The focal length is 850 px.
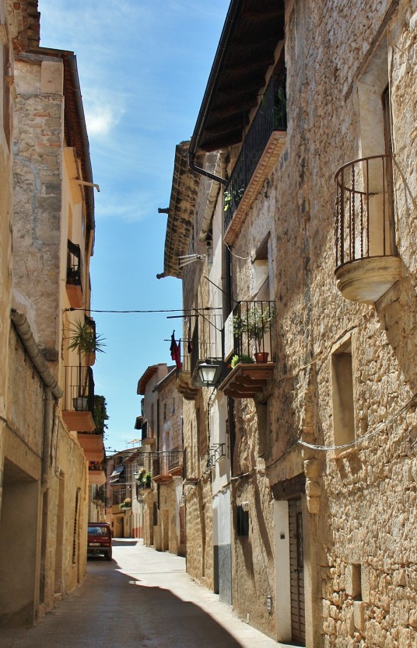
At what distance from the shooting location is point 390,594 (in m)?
6.82

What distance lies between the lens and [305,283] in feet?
33.2

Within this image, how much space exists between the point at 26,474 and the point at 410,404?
6933 mm

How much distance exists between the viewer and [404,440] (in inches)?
260

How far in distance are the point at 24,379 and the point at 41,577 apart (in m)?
4.20

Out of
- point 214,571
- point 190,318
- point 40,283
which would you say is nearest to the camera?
point 40,283

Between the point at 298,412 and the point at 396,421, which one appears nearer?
the point at 396,421

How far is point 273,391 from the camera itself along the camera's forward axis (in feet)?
39.1

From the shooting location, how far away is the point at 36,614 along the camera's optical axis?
506 inches

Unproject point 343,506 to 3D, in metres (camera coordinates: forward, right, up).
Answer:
(8.35, 1.33, -1.81)

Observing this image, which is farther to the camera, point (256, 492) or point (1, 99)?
point (256, 492)

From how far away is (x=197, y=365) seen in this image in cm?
1774

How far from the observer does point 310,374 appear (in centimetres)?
985

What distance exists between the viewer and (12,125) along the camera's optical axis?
31.7 feet

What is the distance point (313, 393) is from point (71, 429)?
8964mm

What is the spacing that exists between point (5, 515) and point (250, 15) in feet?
26.5

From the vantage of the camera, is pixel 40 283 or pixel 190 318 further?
pixel 190 318

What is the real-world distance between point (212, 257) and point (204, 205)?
1.21m

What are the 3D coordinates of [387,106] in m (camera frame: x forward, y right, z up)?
(7.89, 1.64, 2.01)

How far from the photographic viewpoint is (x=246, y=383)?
40.7ft

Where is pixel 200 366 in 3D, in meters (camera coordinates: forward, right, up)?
(16.08, -0.15, -0.80)

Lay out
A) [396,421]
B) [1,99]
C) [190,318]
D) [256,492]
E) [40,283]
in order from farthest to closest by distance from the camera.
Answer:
[190,318] → [40,283] → [256,492] → [1,99] → [396,421]

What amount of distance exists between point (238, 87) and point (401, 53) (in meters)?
7.51
